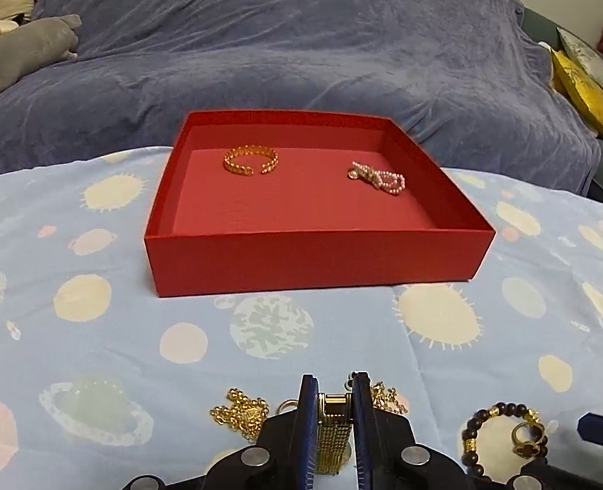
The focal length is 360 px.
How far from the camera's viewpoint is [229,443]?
15.5 centimetres

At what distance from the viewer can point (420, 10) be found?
1.10 metres

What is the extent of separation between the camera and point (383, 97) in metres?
0.81

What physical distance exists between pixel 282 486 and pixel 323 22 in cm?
123.6

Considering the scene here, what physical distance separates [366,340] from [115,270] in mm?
184

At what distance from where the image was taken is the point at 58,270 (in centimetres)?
23.3

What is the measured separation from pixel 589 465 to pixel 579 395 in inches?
2.30

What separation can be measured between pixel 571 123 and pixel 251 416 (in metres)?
1.38

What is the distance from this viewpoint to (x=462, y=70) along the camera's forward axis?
1054 millimetres

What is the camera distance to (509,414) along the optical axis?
175mm

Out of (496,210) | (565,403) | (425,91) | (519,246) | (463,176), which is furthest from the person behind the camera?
(425,91)

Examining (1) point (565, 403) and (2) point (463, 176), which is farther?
(2) point (463, 176)

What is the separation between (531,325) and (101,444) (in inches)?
11.99

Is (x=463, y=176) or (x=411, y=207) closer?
(x=411, y=207)

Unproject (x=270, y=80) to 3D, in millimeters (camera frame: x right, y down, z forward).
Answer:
(-76, -378, 766)

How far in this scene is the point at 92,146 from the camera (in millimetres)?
738

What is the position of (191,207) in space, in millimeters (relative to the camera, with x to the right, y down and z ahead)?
(-97, -34, 310)

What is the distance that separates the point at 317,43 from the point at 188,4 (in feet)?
1.48

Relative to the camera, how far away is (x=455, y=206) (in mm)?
290

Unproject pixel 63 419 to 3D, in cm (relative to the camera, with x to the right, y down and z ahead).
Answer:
(-13.3, 8.7, 14.8)

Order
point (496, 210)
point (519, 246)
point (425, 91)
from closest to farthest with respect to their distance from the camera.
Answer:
point (519, 246), point (496, 210), point (425, 91)

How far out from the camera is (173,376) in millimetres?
181

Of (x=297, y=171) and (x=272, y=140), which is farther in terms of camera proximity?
(x=272, y=140)
